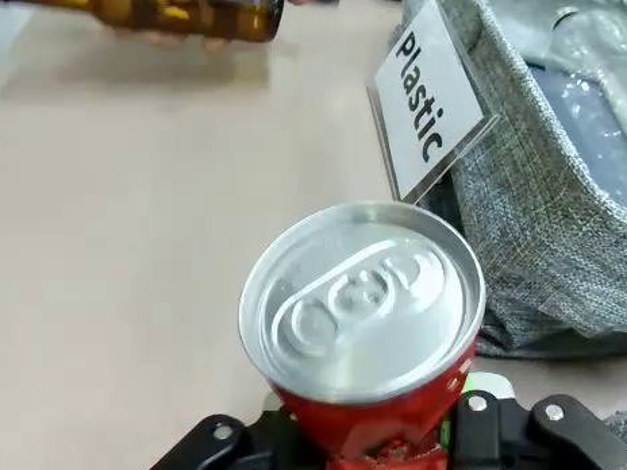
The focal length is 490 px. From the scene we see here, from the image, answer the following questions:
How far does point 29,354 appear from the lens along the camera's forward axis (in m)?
0.20

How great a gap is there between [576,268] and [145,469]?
0.19 metres

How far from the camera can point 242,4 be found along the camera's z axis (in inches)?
11.05

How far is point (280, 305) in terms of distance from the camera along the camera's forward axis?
95mm

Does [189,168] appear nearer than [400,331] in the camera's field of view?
No

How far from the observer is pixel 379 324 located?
0.285 feet

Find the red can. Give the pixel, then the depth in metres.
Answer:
(364, 330), 0.087 metres

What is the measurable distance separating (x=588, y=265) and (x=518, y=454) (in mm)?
96

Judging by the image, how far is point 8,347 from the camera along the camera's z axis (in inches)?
7.86

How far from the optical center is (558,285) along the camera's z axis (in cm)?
17.8

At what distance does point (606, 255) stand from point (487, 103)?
0.09 metres

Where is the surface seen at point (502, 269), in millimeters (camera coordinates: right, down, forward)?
(79, 15, 196)

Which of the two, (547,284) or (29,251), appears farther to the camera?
(29,251)

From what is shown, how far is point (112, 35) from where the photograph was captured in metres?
0.35

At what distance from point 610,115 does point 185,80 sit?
1.083ft

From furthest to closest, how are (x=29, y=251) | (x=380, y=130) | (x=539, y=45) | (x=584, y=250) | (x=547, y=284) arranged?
(x=539, y=45) → (x=380, y=130) → (x=29, y=251) → (x=547, y=284) → (x=584, y=250)

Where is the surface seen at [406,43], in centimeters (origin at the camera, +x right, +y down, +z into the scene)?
(5.9, -12.1, 29.2)

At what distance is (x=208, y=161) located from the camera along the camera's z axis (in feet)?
0.92
